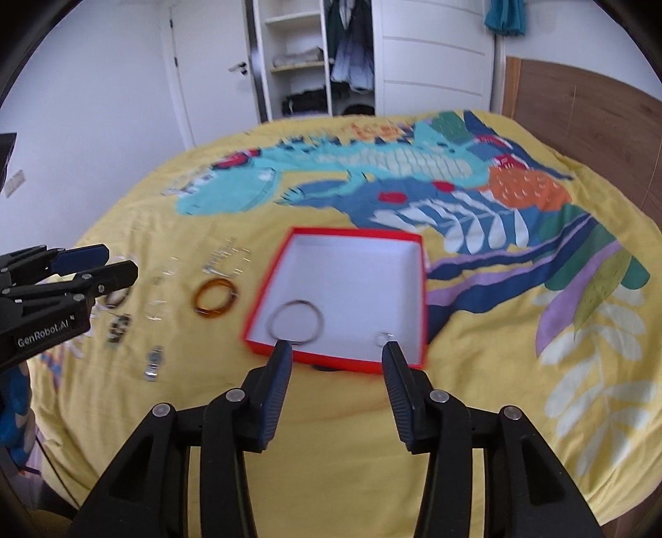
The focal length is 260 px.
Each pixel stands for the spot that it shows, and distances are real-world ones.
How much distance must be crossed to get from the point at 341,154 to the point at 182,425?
0.770 m

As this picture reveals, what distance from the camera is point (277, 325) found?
322 mm

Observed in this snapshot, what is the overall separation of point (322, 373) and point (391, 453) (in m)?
0.116

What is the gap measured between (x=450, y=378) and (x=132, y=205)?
103.2cm

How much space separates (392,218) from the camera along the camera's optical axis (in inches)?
17.05

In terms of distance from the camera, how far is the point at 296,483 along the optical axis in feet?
0.619

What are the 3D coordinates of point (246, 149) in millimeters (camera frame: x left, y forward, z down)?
(349, 846, -512)

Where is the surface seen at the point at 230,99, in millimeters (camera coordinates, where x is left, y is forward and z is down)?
(875, 1558, -1502)

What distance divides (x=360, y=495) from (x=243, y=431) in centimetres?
20.0

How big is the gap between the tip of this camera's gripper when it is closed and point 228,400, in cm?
6.8

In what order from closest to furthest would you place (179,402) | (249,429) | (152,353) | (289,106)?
1. (249,429)
2. (179,402)
3. (152,353)
4. (289,106)

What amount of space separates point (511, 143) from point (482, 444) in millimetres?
886

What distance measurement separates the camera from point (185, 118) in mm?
1744

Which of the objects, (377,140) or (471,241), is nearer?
(471,241)

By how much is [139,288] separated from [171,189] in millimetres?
483

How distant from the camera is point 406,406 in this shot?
0.077 meters

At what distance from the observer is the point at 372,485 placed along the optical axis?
185 millimetres

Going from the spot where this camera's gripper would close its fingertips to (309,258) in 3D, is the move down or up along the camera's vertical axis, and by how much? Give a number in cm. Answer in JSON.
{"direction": "up", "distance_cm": 7.3}

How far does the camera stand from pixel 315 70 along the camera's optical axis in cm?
137.0

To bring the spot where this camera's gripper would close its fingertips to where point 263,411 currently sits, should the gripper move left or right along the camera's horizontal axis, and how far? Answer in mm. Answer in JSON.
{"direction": "left", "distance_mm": 25}

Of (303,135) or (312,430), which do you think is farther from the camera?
(303,135)

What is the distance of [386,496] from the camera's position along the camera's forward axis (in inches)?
6.91

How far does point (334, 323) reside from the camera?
12.63 inches

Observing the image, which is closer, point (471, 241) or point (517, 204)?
point (471, 241)

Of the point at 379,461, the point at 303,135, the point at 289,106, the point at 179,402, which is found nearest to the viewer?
the point at 379,461

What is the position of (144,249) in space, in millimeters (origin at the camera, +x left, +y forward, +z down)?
(453, 472, -77)

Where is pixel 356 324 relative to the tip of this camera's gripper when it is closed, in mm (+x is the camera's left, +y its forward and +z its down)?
(-23, 188, 16)
